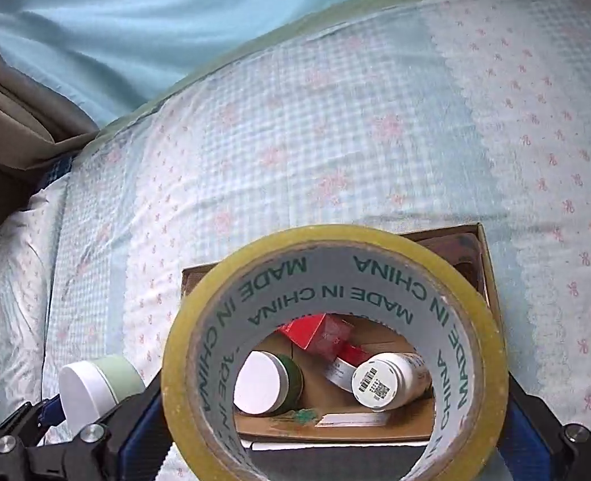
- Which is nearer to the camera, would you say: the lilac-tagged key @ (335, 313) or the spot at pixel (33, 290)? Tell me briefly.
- I'd need a view that shows the lilac-tagged key, and this one doesn't.
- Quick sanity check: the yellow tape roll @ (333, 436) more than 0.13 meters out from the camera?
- Yes
